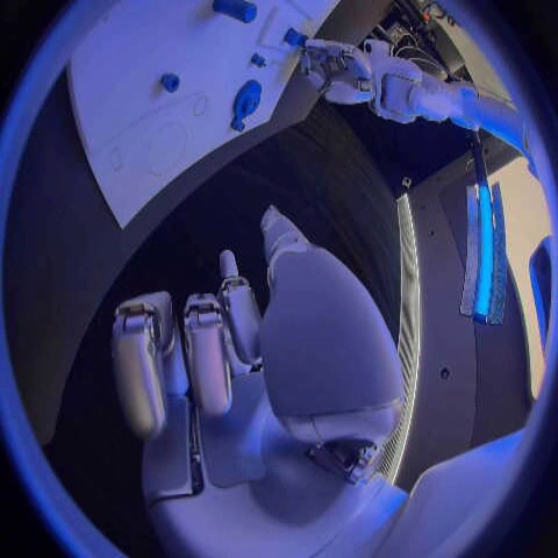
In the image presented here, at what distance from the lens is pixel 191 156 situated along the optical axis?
7.87 inches

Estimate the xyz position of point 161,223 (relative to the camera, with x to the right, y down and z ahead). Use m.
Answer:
(-0.216, -0.083, 0.243)

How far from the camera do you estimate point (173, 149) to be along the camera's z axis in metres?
0.16

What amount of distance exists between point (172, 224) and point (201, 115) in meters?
0.17

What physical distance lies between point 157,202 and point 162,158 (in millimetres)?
77

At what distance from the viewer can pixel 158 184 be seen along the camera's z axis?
172mm

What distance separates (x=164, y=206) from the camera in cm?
22.8

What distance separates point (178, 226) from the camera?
0.27 meters

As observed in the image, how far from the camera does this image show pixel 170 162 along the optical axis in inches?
6.54

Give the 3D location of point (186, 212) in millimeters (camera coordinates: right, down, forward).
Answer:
(-183, -110, 283)

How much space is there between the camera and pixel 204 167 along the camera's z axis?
27.5 centimetres

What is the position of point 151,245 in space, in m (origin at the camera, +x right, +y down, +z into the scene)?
(-0.227, -0.048, 0.232)

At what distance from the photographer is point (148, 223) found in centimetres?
20.7

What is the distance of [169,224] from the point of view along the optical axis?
25.6 centimetres
